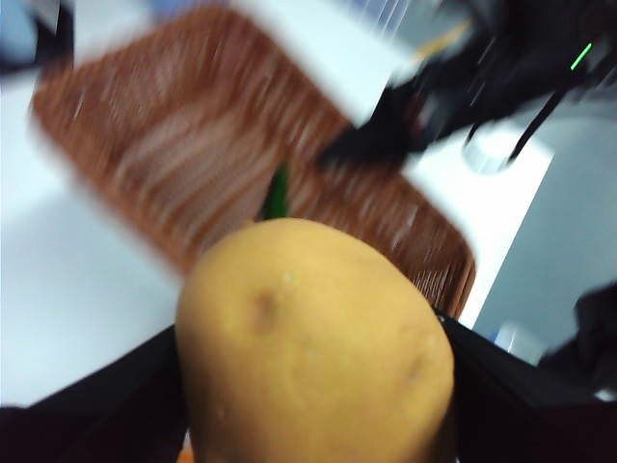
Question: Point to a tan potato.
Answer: (313, 333)

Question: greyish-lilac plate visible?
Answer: No

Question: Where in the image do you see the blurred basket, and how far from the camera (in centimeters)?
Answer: (184, 155), 43 cm

